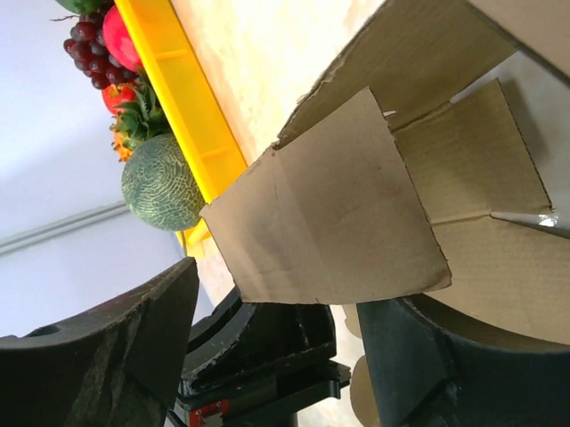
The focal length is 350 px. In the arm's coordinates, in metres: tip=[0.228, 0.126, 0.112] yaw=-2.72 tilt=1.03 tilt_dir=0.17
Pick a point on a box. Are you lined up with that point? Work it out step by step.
Box: pixel (370, 199)
Where the gripper would land if lowered straight down: (433, 194)
Offset right in the image ≈ 0.038 m (measured parallel to the ground, though from here the point appears left of the landing spot)
Offset up in the image ≈ 0.052 m
Image right, in the arm's axes = (cos(yaw), sin(yaw)) = (cos(-2.72), sin(-2.72)) = (-0.912, -0.409)
Image up, in the arm's axes = (-sin(yaw), cos(yaw)) = (0.409, -0.912)
Move = offset right × image right + offset up × image up = 0.038 × (-0.912, -0.409) + 0.052 × (0.409, -0.912) = (-0.013, -0.063) m
Goal = tip + move = (0.228, 0.126) + (-0.013, -0.063) = (0.215, 0.063) m
Distance to move = √((-0.013)² + (-0.063)²) = 0.064 m
Lined up (within 0.02 m)? 0.064 ≥ 0.02, so no
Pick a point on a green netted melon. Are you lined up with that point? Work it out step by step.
Green netted melon: pixel (161, 191)
Where the gripper would land if lowered straight down: (433, 194)
Offset right in the image ≈ -0.250 m
Offset up in the image ≈ -0.108 m
Image right, in the arm's axes = (cos(yaw), sin(yaw)) = (cos(-2.72), sin(-2.72)) = (-0.912, -0.409)
Image up, in the arm's axes = (-sin(yaw), cos(yaw)) = (0.409, -0.912)
Move = offset right × image right + offset up × image up = -0.250 × (-0.912, -0.409) + (-0.108) × (0.409, -0.912) = (0.184, 0.201) m
Goal = tip + move = (0.228, 0.126) + (0.184, 0.201) = (0.412, 0.327) m
Distance to move = √(0.184² + 0.201²) = 0.273 m
Lined up (within 0.02 m)? 0.273 ≥ 0.02, so no
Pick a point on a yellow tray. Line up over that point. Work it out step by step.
Yellow tray: pixel (208, 144)
Where the gripper would land if lowered straight down: (433, 194)
Offset right in the image ≈ -0.239 m
Offset up in the image ≈ -0.061 m (measured parallel to the ground, though from here the point appears above the landing spot)
Image right, in the arm's axes = (cos(yaw), sin(yaw)) = (cos(-2.72), sin(-2.72)) = (-0.912, -0.409)
Image up, in the arm's axes = (-sin(yaw), cos(yaw)) = (0.409, -0.912)
Move = offset right × image right + offset up × image up = -0.239 × (-0.912, -0.409) + (-0.061) × (0.409, -0.912) = (0.193, 0.153) m
Goal = tip + move = (0.228, 0.126) + (0.193, 0.153) = (0.421, 0.279) m
Distance to move = √(0.193² + 0.153²) = 0.246 m
Lined up to begin with (within 0.02 m)? 0.246 ≥ 0.02, so no
